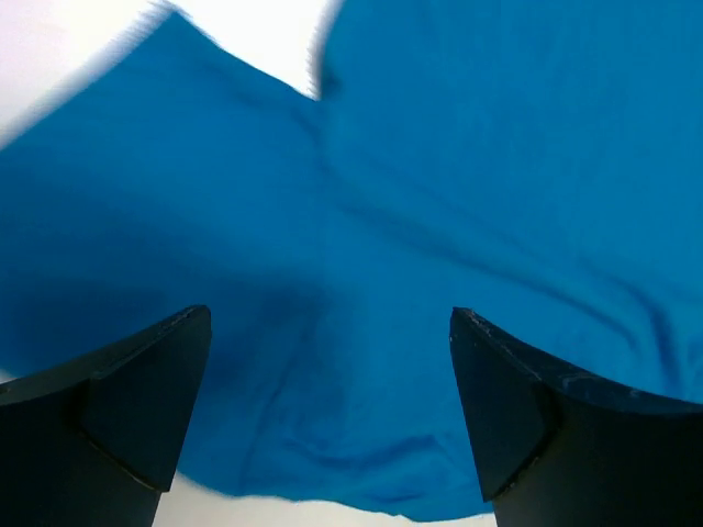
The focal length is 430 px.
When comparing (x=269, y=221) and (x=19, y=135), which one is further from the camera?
(x=269, y=221)

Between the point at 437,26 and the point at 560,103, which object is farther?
the point at 560,103

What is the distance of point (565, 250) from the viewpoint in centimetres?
28.9

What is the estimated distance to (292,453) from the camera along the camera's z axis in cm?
24.8

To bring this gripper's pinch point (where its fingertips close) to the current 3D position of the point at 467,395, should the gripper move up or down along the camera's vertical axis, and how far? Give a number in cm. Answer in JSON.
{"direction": "down", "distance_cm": 2.2}

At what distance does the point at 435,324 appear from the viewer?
26.4cm

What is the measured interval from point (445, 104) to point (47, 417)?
0.22m

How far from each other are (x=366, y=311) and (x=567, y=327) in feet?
0.54

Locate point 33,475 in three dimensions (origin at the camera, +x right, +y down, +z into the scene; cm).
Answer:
(-4.9, 3.3, 6.7)

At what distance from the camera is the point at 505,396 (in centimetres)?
9.8

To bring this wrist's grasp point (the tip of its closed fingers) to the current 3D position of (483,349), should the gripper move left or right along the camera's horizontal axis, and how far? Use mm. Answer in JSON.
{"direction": "right", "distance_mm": 42}

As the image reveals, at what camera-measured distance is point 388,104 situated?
0.22 m

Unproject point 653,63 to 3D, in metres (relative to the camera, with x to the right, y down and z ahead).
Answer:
(0.199, -0.132, 0.275)

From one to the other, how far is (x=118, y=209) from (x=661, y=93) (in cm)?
33.8

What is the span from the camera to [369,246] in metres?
0.23

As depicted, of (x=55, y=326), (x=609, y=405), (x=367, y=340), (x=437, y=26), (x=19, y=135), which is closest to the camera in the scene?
(x=609, y=405)

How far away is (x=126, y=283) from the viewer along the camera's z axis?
0.633 ft

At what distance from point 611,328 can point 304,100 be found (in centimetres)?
28.9

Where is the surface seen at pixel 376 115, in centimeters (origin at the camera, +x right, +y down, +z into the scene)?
(1.6, -7.6, 21.5)

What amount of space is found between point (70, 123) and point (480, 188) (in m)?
0.20

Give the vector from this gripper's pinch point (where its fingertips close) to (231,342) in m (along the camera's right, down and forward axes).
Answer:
(-0.051, 0.021, 0.069)

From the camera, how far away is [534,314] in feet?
0.96

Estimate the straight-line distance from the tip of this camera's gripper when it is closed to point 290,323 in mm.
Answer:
83

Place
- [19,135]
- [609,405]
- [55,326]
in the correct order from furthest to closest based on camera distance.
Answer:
[55,326] > [19,135] > [609,405]

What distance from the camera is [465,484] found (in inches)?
12.20

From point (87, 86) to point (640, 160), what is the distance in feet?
1.09

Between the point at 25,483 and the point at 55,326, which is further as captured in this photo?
the point at 55,326
